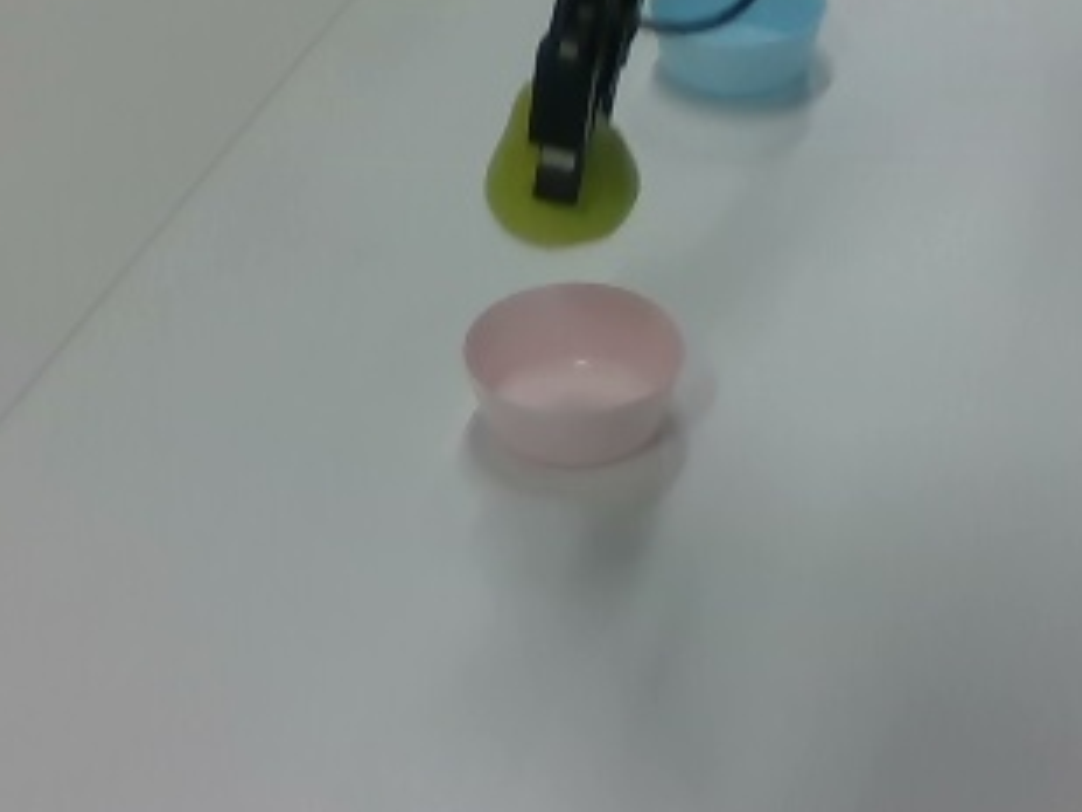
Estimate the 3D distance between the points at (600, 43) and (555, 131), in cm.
4.5
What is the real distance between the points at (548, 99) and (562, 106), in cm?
0.7
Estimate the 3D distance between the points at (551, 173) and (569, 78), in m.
0.071
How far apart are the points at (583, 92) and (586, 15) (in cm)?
3.8
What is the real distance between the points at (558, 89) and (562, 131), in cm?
2.5
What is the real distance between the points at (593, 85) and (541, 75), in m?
0.043
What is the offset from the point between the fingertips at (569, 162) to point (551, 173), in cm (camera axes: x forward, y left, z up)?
-4.7, 1.1, -0.9
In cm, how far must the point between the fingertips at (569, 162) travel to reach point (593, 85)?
7.6
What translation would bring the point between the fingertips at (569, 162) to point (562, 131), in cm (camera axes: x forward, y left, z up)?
-7.8, 0.8, 0.9
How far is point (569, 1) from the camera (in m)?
0.966
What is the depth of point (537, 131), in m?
0.986
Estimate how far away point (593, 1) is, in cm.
96.3
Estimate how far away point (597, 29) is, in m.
0.968
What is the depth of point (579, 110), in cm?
96.6
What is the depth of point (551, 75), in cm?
95.8
